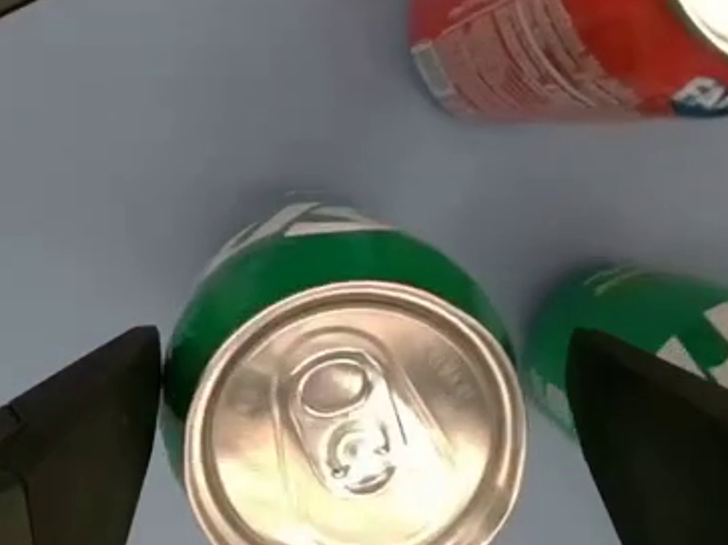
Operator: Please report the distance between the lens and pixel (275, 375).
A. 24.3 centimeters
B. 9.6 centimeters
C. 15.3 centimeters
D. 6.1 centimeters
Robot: B.
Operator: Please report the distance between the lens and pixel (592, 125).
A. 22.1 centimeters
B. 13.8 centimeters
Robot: A.
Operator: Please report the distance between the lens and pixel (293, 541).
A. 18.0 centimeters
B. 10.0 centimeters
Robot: B.
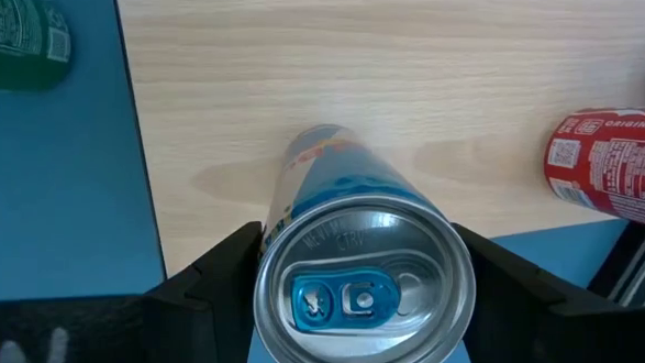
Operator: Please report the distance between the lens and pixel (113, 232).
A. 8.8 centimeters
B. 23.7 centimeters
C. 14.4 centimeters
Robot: B.
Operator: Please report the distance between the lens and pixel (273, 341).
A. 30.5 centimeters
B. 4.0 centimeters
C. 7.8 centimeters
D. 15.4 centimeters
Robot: C.
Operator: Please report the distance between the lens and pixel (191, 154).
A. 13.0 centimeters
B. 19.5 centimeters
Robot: B.
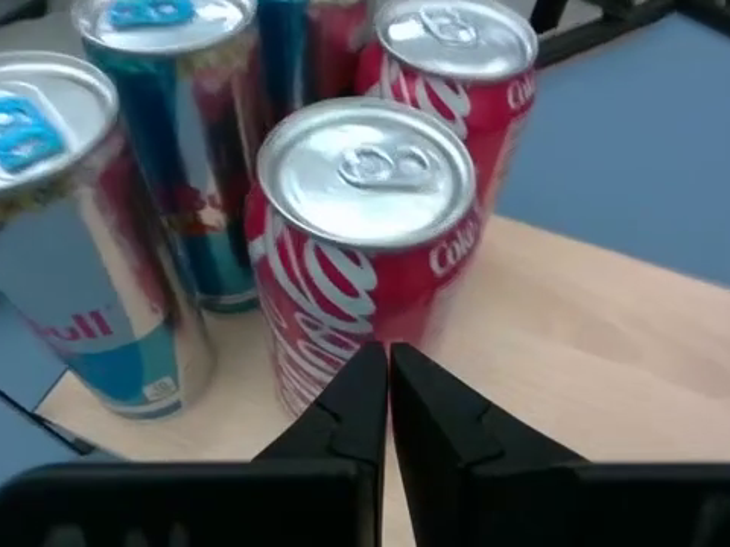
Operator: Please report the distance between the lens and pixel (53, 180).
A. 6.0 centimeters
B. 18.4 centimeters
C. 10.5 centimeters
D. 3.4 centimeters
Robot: C.
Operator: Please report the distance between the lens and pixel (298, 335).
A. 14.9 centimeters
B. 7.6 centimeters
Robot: A.
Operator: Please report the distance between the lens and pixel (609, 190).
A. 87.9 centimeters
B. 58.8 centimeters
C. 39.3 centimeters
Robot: C.
